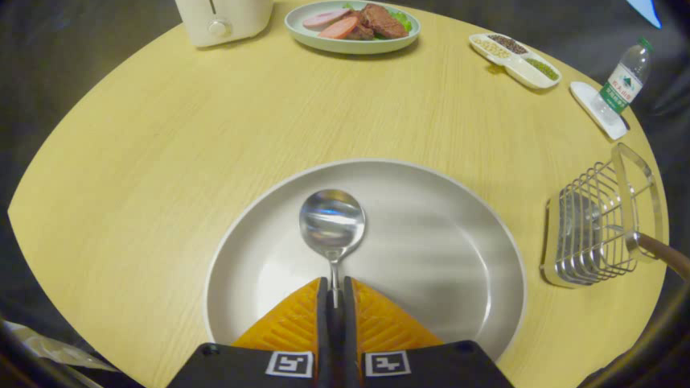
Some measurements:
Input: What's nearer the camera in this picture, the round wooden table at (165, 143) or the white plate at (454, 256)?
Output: the white plate
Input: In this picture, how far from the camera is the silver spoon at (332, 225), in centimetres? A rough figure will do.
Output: 18 cm
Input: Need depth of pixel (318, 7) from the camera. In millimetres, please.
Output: 349 mm
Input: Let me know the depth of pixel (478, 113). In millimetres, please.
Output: 263 mm
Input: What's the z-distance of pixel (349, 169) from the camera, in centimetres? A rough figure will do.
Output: 19 cm
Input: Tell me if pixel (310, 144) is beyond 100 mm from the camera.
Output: yes
